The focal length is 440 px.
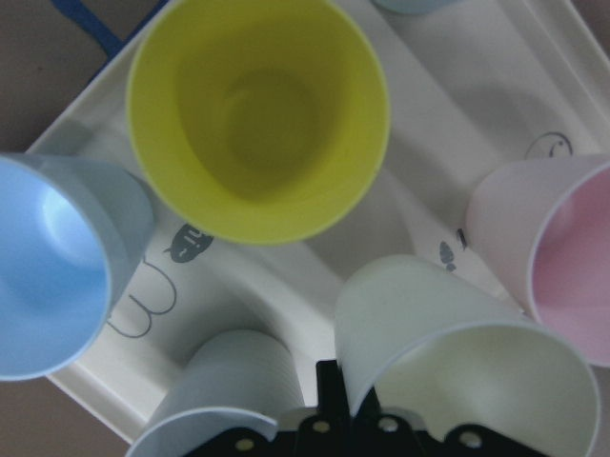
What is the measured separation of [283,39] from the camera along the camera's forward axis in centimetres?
15.9

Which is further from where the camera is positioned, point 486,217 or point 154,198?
point 154,198

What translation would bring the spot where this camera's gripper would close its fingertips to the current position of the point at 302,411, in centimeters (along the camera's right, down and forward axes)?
(-1.4, -0.6, -3.4)

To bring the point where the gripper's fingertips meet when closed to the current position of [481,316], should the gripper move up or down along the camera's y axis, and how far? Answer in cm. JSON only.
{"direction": "up", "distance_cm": 3.4}

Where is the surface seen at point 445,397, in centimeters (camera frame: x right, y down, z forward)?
(5.7, 6.9, 18.2)

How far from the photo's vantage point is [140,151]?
0.130 metres

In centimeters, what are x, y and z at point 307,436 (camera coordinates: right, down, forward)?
(0.0, 5.1, 11.0)

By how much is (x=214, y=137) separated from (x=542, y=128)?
15.7 cm

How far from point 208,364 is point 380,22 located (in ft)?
0.558

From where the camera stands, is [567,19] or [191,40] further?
[567,19]

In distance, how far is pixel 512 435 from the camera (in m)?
0.158

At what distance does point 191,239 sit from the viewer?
222 millimetres

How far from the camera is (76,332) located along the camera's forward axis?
0.158 metres

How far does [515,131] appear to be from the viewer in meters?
0.215

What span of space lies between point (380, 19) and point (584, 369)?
160 mm

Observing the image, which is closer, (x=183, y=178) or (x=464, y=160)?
(x=183, y=178)

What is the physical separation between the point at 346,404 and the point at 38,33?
0.203 meters

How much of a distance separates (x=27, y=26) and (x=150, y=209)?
0.317 ft

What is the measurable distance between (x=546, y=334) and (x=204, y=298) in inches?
6.23

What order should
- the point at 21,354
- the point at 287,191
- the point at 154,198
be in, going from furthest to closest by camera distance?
1. the point at 154,198
2. the point at 287,191
3. the point at 21,354

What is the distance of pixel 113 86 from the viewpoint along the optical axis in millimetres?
198

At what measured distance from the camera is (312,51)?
15.9 cm

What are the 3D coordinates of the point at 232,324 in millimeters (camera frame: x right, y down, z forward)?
(-40, 50, 233)

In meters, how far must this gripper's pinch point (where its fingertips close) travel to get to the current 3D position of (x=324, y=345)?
0.079

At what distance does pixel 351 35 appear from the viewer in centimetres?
12.7

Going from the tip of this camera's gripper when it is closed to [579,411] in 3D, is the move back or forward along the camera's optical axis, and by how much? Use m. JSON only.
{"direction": "back", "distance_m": 0.019}

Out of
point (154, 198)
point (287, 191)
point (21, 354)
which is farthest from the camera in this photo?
point (154, 198)
